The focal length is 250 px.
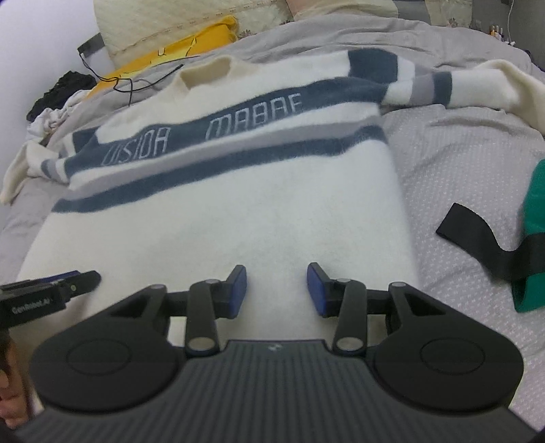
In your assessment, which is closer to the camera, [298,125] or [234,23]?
[298,125]

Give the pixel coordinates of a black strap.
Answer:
[477, 232]

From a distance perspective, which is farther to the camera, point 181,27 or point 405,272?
point 181,27

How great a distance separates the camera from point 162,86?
1.855 ft

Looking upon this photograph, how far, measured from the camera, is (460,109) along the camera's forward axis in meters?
0.248

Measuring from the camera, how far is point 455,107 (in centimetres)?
26.1

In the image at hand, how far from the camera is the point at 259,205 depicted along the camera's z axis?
20.1 cm

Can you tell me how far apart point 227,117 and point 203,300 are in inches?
12.30

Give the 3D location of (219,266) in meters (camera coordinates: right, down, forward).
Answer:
(-0.041, 0.038, 0.171)

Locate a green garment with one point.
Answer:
[535,211]

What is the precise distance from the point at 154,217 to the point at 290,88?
0.862ft

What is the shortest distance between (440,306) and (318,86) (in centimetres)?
33.0

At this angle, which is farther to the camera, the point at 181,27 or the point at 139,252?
the point at 181,27

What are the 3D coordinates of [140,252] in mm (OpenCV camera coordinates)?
(-123, 36, 200)

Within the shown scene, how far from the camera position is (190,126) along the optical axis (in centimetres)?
34.8

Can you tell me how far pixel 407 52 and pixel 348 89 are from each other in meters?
0.320

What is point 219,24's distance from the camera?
77.3cm

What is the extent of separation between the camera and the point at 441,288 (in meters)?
0.127

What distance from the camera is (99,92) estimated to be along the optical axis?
0.607 meters
